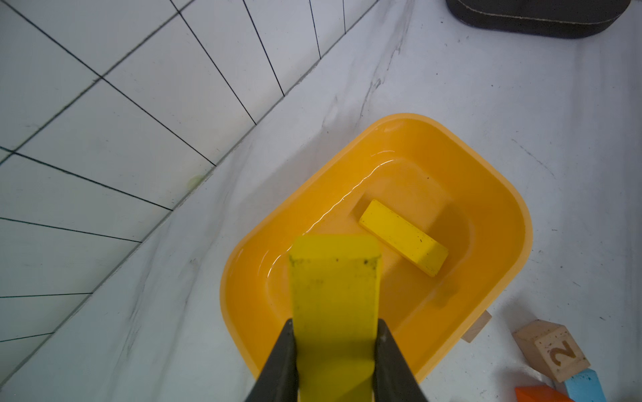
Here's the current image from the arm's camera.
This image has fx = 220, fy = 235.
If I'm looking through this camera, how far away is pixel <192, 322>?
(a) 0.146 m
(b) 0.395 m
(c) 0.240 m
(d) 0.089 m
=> (c)
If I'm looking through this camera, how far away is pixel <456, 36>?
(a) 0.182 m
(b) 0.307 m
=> (b)
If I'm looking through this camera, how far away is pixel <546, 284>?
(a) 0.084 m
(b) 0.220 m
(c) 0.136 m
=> (b)
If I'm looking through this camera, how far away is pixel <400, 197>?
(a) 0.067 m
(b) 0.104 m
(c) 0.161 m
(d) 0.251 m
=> (d)
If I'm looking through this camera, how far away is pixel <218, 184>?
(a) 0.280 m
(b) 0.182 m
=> (a)
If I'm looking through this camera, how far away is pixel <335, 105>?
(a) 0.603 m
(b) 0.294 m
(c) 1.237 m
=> (b)
